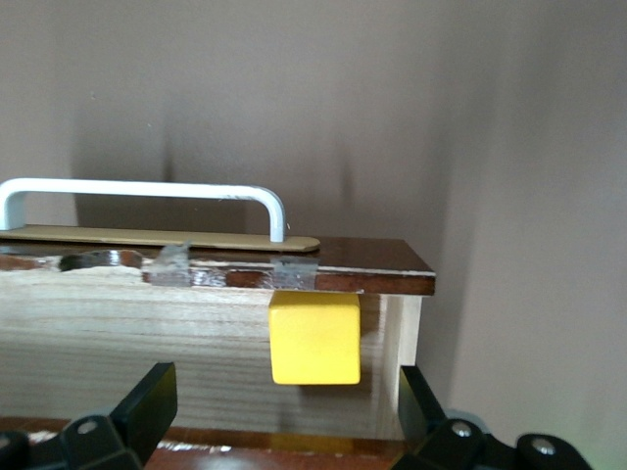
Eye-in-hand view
To slide the white handle toward the yellow block at (314, 325), which way should I push it, right or left, from the camera's view?
=> right
Suppose the picture were reflected as in a mirror. Where would the white handle sit relative to the gripper, right or left?
=> right
